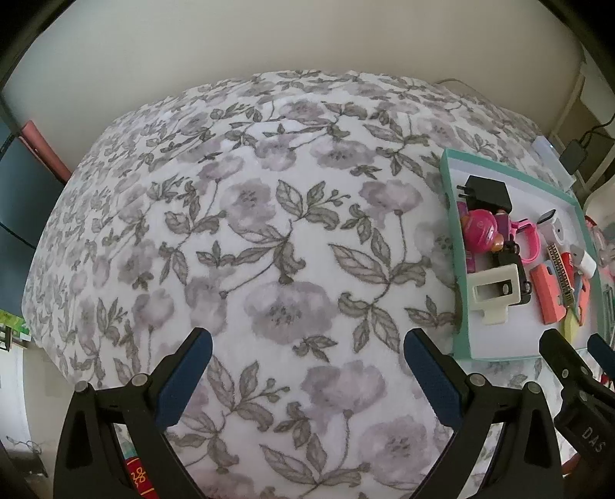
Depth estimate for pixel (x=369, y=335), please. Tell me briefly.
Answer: The distance between the lens and pixel (x=369, y=335) is 187 mm.
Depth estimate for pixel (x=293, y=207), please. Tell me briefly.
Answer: The distance between the lens and pixel (x=293, y=207) is 243 mm.
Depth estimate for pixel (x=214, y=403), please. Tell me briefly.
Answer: The distance between the lens and pixel (x=214, y=403) is 174 mm.
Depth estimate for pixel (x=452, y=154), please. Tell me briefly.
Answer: The distance between the lens and pixel (x=452, y=154) is 222 mm.
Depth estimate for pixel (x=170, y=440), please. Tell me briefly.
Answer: The distance between the lens and pixel (x=170, y=440) is 158 mm.
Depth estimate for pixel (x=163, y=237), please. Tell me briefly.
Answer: The distance between the lens and pixel (x=163, y=237) is 249 mm.
